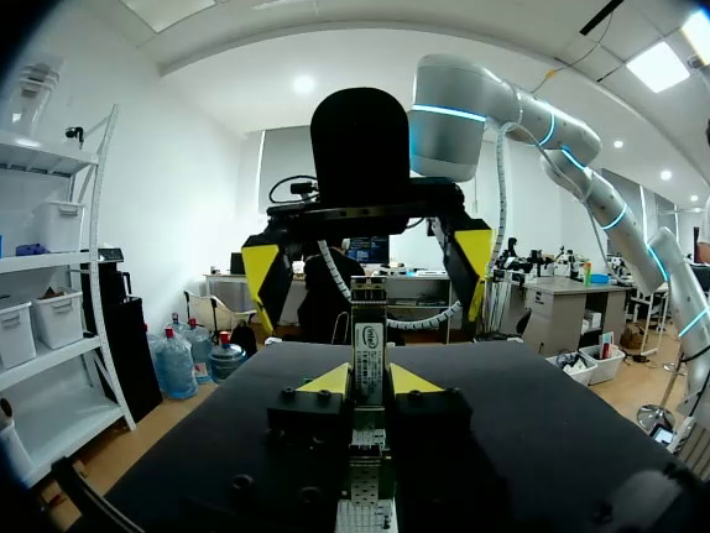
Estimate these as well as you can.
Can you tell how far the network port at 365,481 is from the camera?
0.10 m

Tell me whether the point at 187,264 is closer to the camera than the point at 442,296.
yes

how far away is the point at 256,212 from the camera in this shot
3.09 m

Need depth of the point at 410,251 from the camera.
2.92 m

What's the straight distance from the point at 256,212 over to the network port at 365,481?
3.33 m

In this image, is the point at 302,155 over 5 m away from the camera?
no

